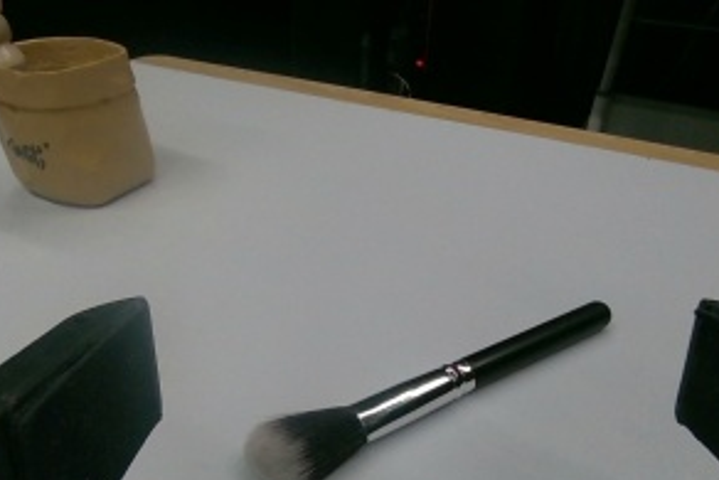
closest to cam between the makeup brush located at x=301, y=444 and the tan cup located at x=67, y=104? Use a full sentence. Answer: From the camera's viewpoint, the closer of the makeup brush located at x=301, y=444 and the tan cup located at x=67, y=104 is the makeup brush.
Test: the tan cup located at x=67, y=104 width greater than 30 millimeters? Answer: yes
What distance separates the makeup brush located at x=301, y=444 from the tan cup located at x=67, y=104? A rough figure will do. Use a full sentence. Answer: The actual distance between the makeup brush located at x=301, y=444 and the tan cup located at x=67, y=104 is close to 23 centimeters.
